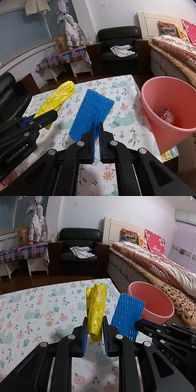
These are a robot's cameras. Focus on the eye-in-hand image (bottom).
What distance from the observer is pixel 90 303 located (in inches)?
4.88

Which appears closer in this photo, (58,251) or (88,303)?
(88,303)

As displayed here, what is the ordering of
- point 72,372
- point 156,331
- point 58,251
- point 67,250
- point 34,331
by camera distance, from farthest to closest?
point 67,250
point 58,251
point 34,331
point 72,372
point 156,331

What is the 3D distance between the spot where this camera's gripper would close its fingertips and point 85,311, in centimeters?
14.7

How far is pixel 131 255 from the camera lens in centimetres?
88.6

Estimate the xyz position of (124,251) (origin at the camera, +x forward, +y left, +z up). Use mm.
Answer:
(1003, -327, 506)

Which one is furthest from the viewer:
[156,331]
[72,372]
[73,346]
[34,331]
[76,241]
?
[76,241]

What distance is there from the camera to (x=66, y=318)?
0.790 ft

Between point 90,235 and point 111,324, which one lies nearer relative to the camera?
point 111,324

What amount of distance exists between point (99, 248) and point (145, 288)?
3.403ft

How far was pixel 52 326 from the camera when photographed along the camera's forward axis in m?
0.211

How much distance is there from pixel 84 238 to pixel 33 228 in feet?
3.225

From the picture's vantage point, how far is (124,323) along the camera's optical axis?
153 millimetres

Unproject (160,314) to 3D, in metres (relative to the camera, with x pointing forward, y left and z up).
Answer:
(0.365, -0.302, -0.095)

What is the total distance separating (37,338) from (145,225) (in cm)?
263.5

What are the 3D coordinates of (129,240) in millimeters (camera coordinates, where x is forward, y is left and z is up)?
(1588, -654, 1099)

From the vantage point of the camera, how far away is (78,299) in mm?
310

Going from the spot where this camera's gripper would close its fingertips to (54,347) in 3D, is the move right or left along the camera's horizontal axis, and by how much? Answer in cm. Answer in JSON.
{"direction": "left", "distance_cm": 3.4}

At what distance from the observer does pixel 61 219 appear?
1.316 m

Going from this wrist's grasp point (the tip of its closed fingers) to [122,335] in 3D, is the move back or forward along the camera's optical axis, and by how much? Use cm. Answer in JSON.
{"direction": "back", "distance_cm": 5.1}

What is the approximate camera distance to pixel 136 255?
0.810 meters

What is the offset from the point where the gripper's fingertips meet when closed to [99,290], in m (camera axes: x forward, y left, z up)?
(0.009, -0.007, 0.041)

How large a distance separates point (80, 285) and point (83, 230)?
163.1 cm

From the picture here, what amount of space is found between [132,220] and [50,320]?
234.3 cm

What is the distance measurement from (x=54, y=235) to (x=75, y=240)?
496mm

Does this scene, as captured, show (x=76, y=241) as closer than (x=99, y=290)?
No

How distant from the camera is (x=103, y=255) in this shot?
4.247ft
